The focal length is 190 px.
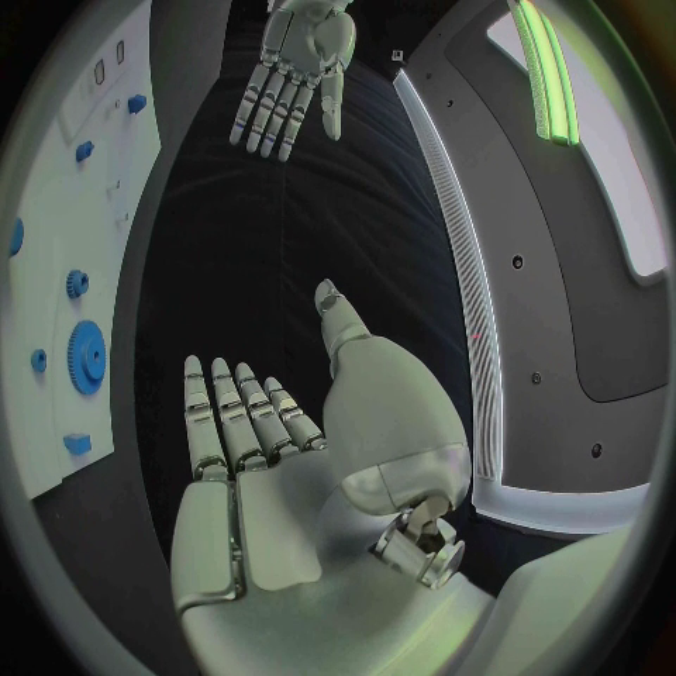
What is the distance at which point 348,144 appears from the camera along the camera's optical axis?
0.937 meters

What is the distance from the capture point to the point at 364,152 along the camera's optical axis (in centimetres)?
98.4

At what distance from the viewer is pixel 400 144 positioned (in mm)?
1237

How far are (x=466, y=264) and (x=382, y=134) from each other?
3.427 feet

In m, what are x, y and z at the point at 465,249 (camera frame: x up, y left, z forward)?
(0.538, -1.008, 1.176)

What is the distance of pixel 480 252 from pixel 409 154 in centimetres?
89.3

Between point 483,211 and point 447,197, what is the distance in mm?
340

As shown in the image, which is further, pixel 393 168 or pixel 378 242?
pixel 393 168

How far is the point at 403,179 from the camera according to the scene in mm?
1120

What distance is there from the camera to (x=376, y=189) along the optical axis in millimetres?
957

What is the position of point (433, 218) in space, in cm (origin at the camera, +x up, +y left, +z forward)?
(71.3, -74.8, 119.4)

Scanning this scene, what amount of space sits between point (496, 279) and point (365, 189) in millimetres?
1035

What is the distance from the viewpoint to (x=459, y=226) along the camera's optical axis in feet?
3.942

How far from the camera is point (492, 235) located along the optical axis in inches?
40.14

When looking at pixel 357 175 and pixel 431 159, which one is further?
pixel 431 159

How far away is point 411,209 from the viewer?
108.2 cm

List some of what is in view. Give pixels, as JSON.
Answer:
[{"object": "board", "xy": [57, 185]}, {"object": "gear", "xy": [89, 354]}]
